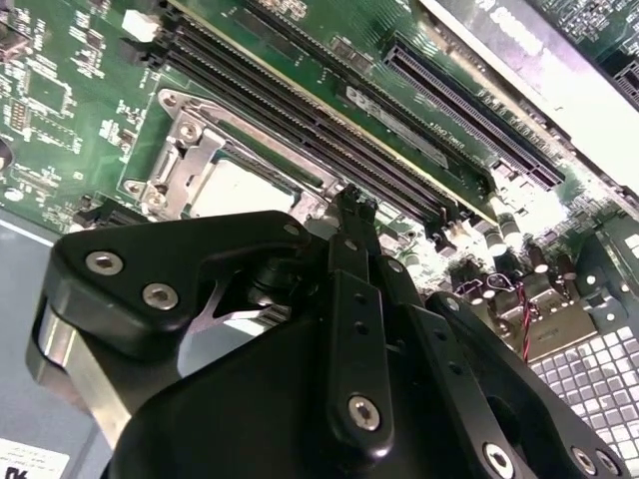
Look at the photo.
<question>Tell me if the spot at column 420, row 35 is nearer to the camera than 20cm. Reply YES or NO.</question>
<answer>YES</answer>
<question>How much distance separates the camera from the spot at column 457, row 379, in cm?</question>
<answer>7.9cm</answer>
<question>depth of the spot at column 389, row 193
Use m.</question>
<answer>0.176m</answer>
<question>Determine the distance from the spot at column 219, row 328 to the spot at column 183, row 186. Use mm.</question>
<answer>110mm</answer>
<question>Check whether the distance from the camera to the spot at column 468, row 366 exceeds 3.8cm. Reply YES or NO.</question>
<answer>YES</answer>
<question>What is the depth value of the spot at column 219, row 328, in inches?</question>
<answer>10.0in</answer>
